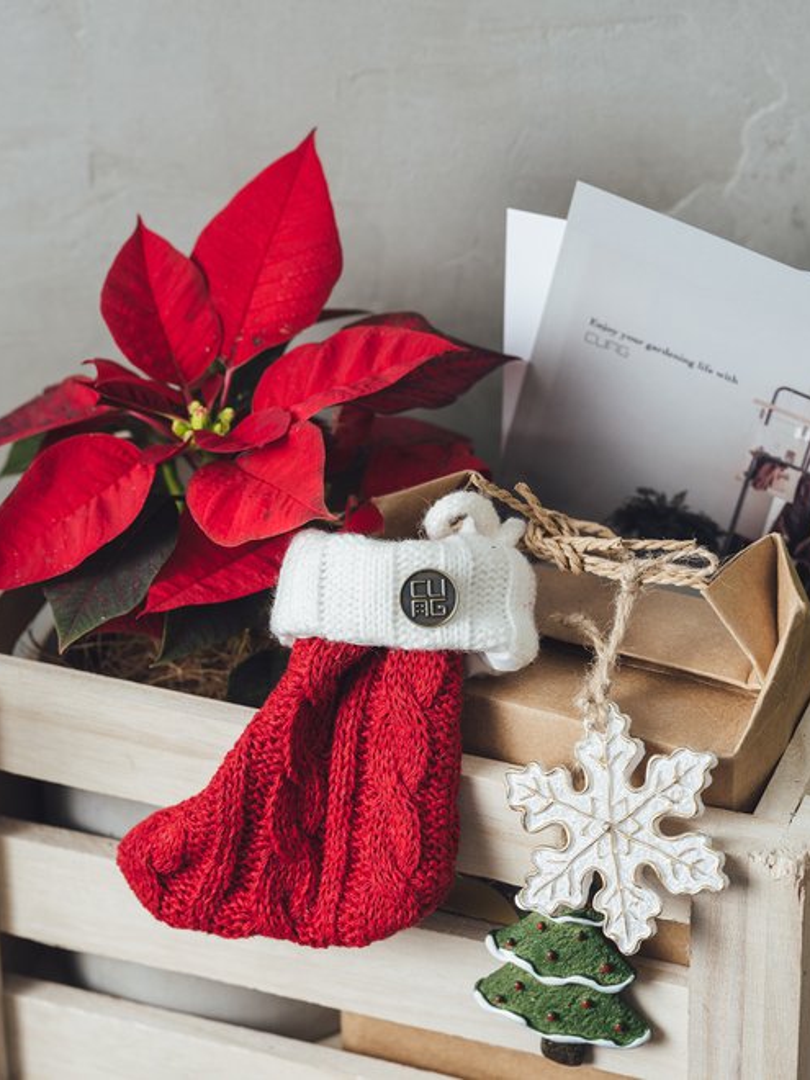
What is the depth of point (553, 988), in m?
0.71
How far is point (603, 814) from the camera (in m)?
0.67
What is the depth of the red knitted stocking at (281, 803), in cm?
71.0
